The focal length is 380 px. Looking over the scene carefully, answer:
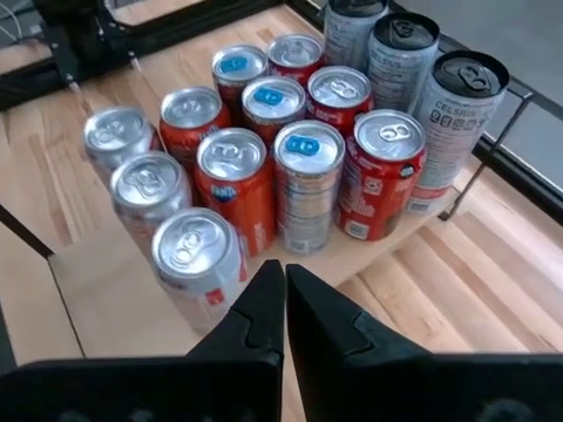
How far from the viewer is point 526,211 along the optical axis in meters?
0.46

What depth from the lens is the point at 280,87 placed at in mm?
323

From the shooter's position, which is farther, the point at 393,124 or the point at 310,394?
the point at 393,124

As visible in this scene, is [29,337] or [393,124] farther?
[29,337]

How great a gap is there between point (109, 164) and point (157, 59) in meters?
0.42

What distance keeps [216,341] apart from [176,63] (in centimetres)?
66.1

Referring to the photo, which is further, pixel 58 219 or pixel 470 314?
pixel 58 219

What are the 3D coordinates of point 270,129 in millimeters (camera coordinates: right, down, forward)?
(-10, -66, 309)

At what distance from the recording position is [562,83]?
6.069 ft

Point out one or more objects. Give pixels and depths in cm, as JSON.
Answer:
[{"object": "pale board", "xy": [103, 307], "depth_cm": 35.4}]

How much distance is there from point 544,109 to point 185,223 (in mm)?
1988

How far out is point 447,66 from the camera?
300 mm

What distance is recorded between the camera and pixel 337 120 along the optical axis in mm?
329

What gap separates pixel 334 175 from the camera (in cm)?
28.9

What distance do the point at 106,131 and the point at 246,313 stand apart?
0.29m

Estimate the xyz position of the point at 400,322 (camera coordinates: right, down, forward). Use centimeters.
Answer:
(11.9, 11.3, 39.1)

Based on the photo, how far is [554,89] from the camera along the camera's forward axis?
6.005 ft

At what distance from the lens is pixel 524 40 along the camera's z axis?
6.686ft
